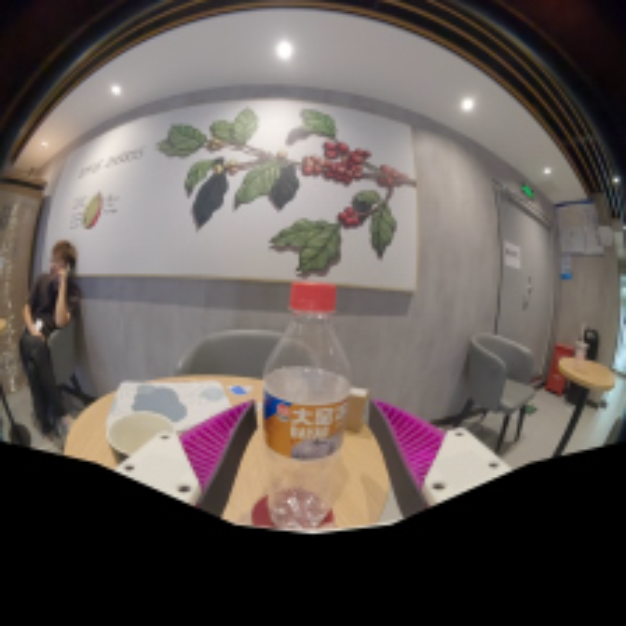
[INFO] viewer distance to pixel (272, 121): 1135 mm.
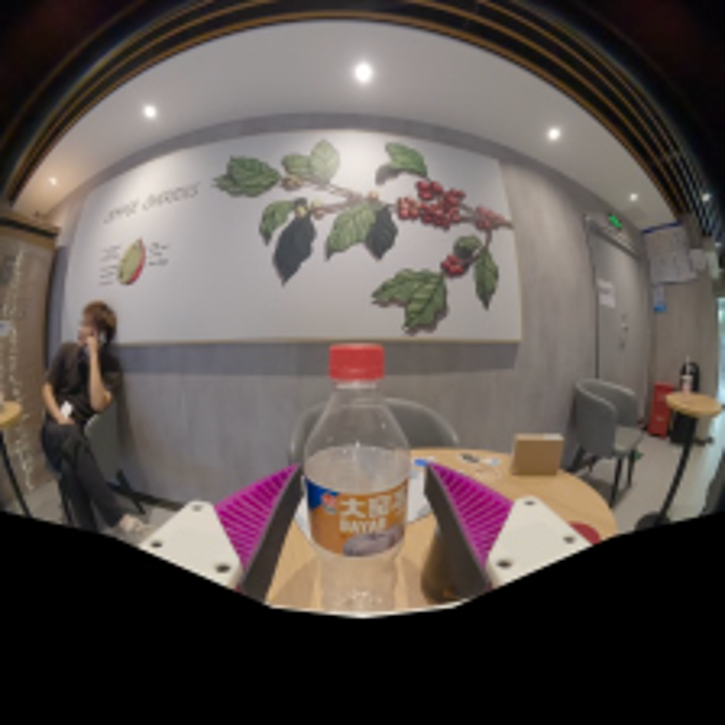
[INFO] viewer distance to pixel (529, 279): 1463 mm.
